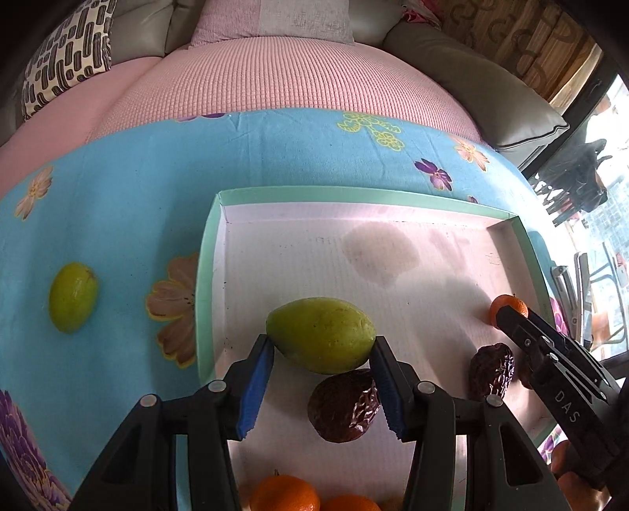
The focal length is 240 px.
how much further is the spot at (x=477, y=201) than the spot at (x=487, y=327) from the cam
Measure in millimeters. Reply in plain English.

63 mm behind.

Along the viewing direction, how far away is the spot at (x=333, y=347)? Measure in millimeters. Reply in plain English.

Maybe 101 mm.

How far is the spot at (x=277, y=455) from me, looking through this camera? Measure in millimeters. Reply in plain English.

107 mm from the camera.

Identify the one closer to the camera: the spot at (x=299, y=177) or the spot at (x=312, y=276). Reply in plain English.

I'd say the spot at (x=312, y=276).

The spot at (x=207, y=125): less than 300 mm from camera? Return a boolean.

True

